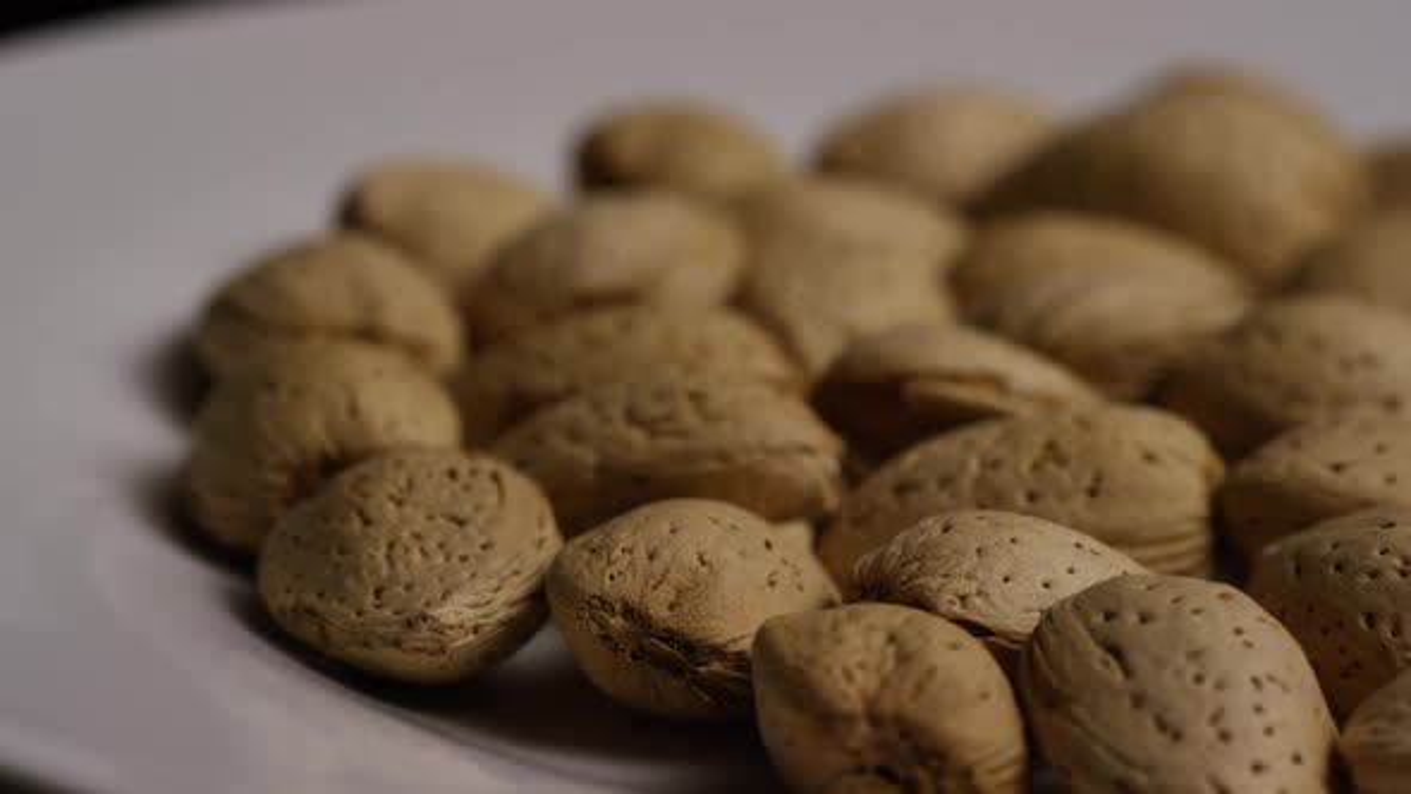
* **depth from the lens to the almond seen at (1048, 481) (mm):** 246
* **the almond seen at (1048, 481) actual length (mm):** 30
